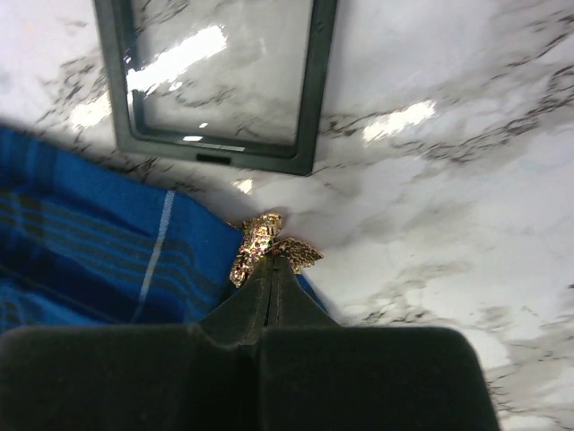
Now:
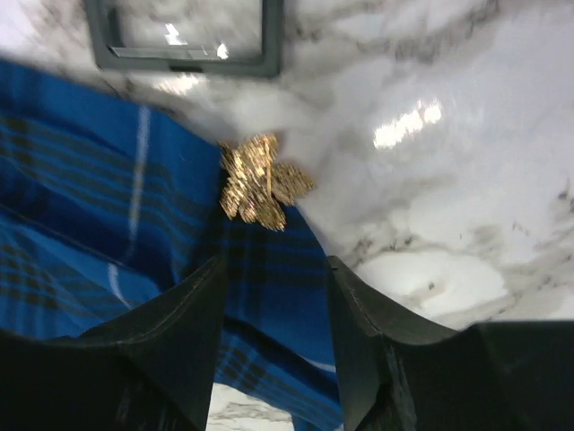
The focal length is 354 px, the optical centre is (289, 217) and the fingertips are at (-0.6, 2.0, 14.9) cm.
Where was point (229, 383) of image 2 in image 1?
out of view
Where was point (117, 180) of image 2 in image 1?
[134, 254]
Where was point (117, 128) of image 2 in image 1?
[139, 210]
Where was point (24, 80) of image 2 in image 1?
[39, 156]
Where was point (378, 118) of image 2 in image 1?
[404, 208]
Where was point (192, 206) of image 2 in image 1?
[210, 287]
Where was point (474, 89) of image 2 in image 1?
[503, 190]
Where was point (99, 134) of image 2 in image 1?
[116, 214]
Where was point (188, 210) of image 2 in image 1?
[206, 290]
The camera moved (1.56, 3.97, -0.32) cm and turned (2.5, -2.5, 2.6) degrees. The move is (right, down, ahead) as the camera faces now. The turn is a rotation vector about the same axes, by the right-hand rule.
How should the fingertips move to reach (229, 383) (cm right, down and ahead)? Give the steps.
In image 1: out of view, so can't triangulate
Estimated depth ≈ 18.3 cm
Right of the camera = (x - centre x) * depth / focal length = (229 - 289) * 18.3 / 354 = -3.1 cm
Down from the camera = (y - centre y) * depth / focal length = (383 - 217) * 18.3 / 354 = 8.6 cm
Offset = (right, down, depth) - fingertips = (-3.1, 8.6, 18.3) - (-0.6, 2.0, 14.9) = (-2.5, 6.6, 3.4) cm
If I closed now, would that point be between the fingertips? no
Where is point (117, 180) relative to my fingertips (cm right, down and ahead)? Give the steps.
In image 1: (134, 254)
Lens distortion: small
Corrected for the turn = (134, 254) rotated by (-2.5, 2.5, -2.6) degrees = (153, 275)
Shift in y = 275 - 180 = 95 px
Pixels from centre = 275 - 217 = 58 px
Depth = (focal length * move down - pixels from centre * move ahead) / shift = (354 * 3.97 - 58 * (-0.32)) / 95 = (1405.38 - (-18.56)) / 95 = 1423.94 / 95 = 15.0 cm
Right of the camera = (x - centre x) * depth / focal length = (117 - 289) * 15.0 / 354 = -7.3 cm
Down from the camera = (y - centre y) * depth / focal length = (180 - 217) * 15.0 / 354 = -1.6 cm
Offset = (right, down, depth) - fingertips = (-7.3, -1.6, 15.0) - (-0.6, 2.0, 14.9) = (-6.7, -3.6, 0.1) cm
If I closed now, would that point be between the fingertips? no
